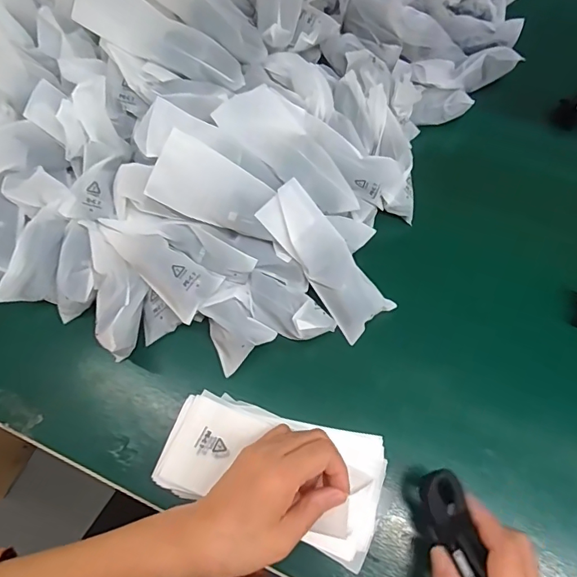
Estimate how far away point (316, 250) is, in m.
0.41
